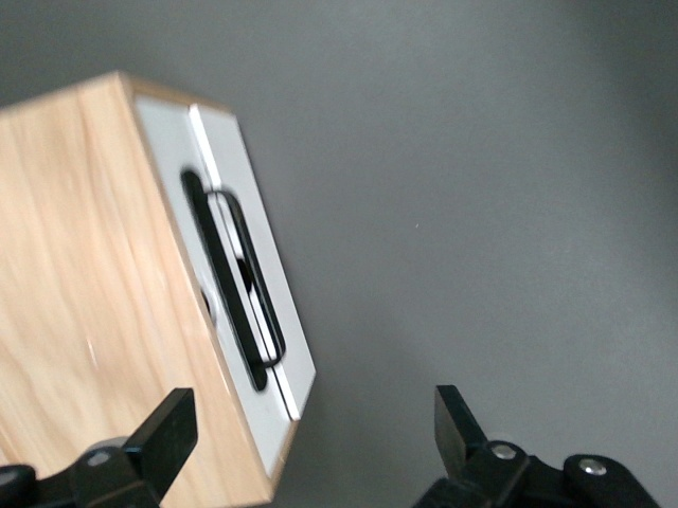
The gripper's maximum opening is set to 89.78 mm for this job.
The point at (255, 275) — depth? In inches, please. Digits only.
13.6
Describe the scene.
A light wood box with a white front and a black handle stands at the left, seen at a tilt against a plain grey surface. Two black gripper fingers with visible screws reach in from the bottom edge.
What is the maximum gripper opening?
89.78 mm
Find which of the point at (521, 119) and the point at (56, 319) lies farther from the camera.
point at (521, 119)
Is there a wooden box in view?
Yes, a light wood one.
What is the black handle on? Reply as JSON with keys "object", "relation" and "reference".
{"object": "black handle", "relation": "on", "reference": "white front of the wooden box"}
